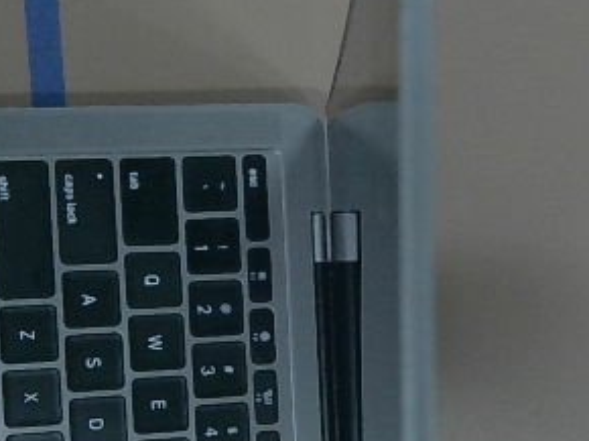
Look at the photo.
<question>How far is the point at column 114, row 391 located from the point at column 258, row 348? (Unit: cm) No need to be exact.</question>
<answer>It comes to 5cm.</answer>
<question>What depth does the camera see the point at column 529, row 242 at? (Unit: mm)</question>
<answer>The point at column 529, row 242 sits about 322mm away.</answer>
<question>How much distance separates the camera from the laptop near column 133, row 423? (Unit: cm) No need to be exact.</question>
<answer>Close to 30cm.</answer>
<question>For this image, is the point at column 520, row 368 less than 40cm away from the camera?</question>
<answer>Yes</answer>
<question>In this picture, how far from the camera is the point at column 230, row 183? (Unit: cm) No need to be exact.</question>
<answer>30cm or so.</answer>
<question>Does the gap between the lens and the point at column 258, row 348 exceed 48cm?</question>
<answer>No</answer>
